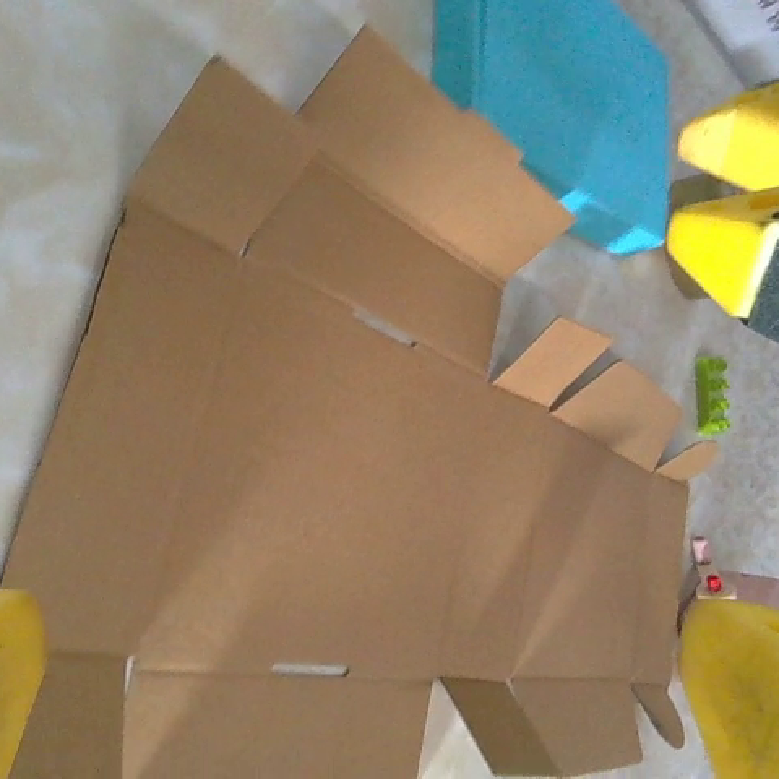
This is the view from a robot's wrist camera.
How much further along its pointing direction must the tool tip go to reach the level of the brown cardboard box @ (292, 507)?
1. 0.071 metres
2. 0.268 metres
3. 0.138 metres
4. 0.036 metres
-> 3
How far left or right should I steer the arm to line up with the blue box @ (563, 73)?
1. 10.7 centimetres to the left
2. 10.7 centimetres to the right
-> 2
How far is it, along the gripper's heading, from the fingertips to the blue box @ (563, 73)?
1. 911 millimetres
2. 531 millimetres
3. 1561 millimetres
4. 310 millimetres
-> 4
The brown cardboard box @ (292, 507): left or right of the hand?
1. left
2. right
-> 1
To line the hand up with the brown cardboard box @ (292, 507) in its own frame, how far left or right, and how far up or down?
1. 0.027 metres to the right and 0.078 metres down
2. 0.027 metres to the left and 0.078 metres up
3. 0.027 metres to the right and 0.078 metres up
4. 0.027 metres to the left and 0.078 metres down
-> 4
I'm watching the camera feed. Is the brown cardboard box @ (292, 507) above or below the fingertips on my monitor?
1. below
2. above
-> 2
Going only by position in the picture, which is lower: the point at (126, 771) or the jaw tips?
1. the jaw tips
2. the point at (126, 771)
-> 2
